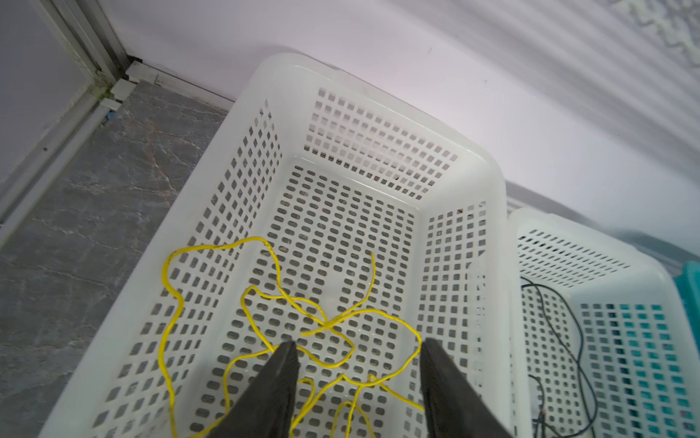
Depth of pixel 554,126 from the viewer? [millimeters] around 265 mm
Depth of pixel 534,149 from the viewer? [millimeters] around 295 mm
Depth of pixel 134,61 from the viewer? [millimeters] around 302 mm
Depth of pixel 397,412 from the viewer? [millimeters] around 245 mm
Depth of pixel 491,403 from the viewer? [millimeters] around 185 mm
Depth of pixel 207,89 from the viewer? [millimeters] around 312 mm
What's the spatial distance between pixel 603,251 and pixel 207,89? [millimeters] around 521 mm
